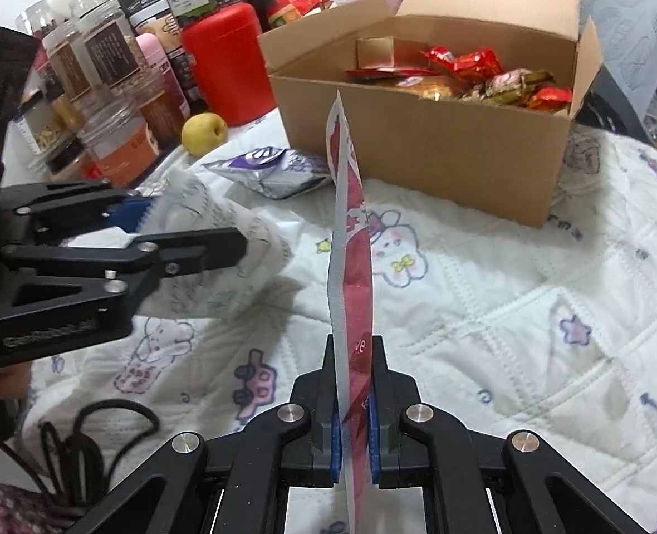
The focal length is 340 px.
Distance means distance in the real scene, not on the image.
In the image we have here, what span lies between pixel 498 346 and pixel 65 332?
0.631 feet

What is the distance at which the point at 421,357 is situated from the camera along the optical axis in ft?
0.571

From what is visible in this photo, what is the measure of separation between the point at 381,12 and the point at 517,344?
0.393 metres

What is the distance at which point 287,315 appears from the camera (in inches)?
8.26

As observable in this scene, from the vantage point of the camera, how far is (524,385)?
148 mm

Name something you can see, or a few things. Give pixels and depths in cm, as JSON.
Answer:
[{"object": "box", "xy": [434, 152], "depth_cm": 21.0}, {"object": "rose packet", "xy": [351, 275], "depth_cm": 8.4}]

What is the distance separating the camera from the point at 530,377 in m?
0.150

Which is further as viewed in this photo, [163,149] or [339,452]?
[163,149]

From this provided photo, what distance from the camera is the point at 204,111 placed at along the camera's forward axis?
19.25 inches

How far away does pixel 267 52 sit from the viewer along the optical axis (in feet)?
0.811

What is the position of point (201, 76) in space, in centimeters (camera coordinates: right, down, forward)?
(-16.3, -23.3, 35.8)

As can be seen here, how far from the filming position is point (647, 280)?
0.506ft

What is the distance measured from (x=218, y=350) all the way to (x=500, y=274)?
0.184 meters

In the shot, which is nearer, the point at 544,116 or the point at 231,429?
the point at 544,116

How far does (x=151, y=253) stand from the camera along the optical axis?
115 mm

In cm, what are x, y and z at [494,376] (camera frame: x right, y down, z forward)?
(8.5, 5.8, 15.7)

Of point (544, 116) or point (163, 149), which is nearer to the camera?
point (544, 116)

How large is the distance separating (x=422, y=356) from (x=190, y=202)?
0.138 metres
